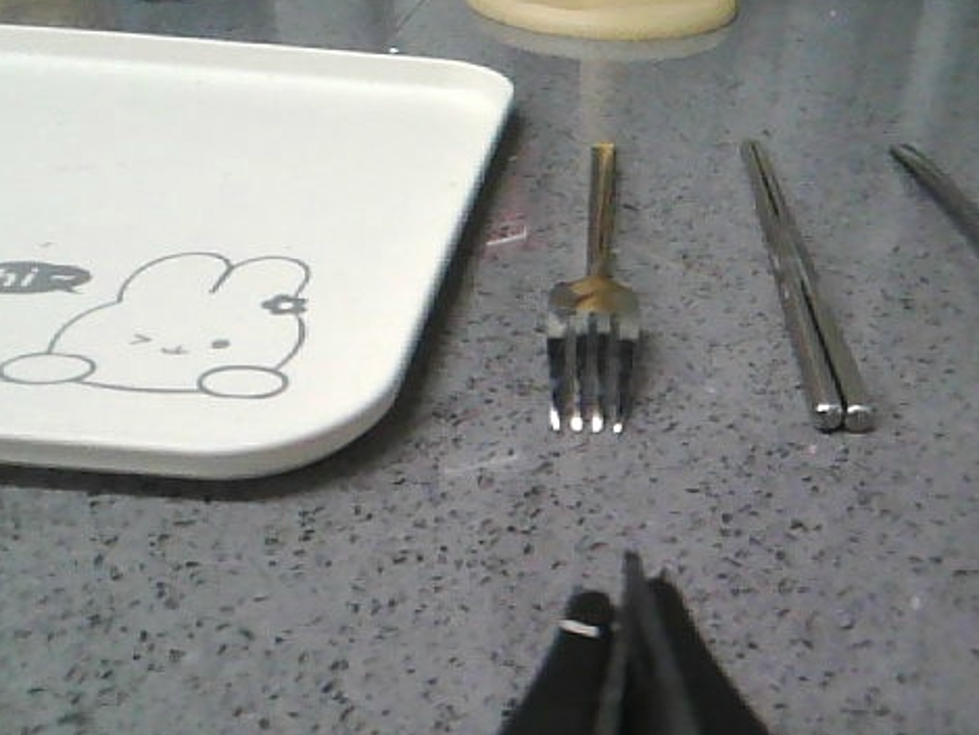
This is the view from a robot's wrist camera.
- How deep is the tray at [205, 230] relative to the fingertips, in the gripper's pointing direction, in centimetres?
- Roughly 20.8 cm.
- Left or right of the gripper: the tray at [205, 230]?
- Left.
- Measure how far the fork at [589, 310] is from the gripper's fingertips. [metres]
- Roughly 0.148 m.
